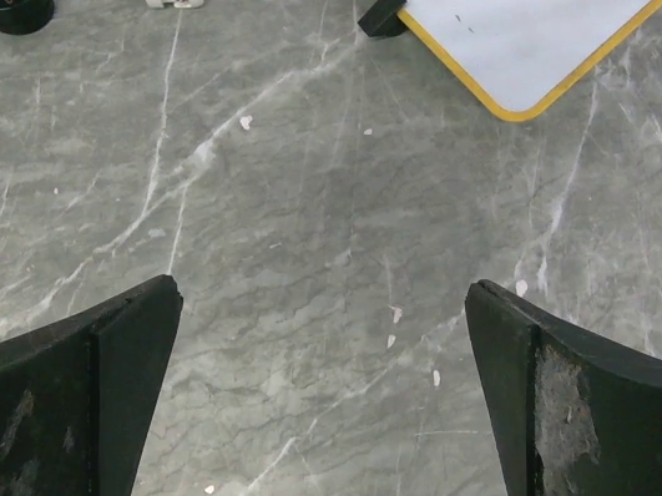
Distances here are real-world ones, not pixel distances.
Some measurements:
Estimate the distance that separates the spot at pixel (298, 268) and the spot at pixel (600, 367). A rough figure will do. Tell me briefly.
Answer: Roughly 8 inches in a straight line.
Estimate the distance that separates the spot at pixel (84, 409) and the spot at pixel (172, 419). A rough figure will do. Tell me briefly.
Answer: Roughly 7 inches in a straight line.
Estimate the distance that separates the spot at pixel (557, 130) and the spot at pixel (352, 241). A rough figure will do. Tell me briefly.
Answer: Roughly 6 inches in a straight line.
